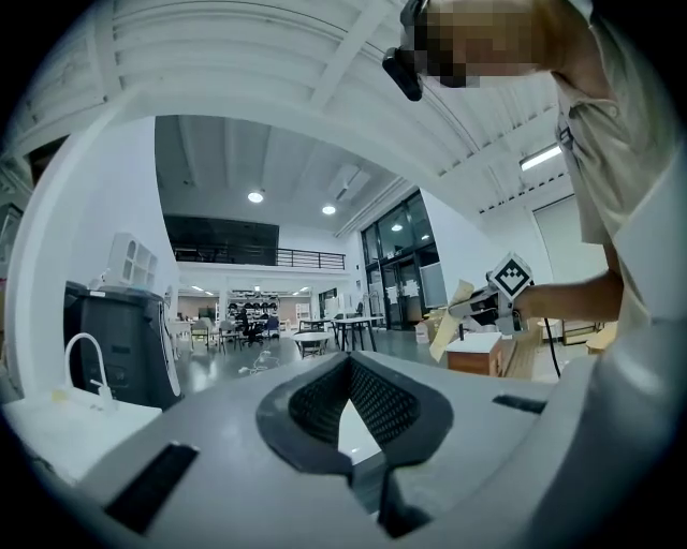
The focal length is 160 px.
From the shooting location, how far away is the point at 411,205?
5.301 metres

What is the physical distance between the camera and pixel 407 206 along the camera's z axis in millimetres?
5424

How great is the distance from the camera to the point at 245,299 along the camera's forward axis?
18.215 feet

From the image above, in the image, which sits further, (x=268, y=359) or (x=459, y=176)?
(x=268, y=359)

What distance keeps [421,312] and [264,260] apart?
647.4cm

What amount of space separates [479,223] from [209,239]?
373.14 inches

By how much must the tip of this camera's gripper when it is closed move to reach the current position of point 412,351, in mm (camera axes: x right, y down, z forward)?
(1321, 1504, 2743)

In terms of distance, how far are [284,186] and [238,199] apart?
2.114 m

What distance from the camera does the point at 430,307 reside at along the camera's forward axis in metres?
4.511

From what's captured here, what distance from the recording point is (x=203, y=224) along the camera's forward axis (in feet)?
18.694

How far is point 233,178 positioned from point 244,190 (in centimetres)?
72.7

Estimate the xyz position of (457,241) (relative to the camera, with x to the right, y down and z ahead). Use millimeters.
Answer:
(2809, -755, 3521)

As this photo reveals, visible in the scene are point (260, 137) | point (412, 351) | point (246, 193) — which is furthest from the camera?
point (246, 193)

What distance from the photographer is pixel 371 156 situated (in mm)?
1406

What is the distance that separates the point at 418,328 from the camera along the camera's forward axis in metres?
3.463

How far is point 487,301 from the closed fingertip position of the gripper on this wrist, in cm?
34.5

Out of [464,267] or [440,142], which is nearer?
[440,142]

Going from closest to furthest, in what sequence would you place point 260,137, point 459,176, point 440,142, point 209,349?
point 440,142
point 459,176
point 209,349
point 260,137

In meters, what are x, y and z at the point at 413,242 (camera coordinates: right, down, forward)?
(2.332, -0.991, 5.190)

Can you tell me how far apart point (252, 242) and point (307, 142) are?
484.6cm

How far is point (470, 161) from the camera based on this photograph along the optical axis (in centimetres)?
154.7

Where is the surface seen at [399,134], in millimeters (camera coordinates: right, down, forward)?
(581, -1458, 1356)

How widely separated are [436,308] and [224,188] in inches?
364.58

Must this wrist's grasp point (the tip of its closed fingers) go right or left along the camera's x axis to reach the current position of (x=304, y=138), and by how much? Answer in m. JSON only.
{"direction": "left", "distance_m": 1.316}

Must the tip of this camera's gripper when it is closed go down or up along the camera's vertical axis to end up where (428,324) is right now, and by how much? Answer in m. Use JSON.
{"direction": "down", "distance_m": 1.159}

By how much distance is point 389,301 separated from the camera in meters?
6.037
